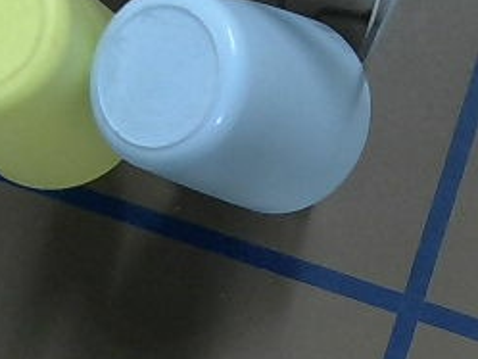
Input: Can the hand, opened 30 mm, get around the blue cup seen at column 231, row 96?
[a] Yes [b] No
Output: b
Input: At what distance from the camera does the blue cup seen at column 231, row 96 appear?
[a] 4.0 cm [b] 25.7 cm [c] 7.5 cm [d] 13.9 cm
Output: b
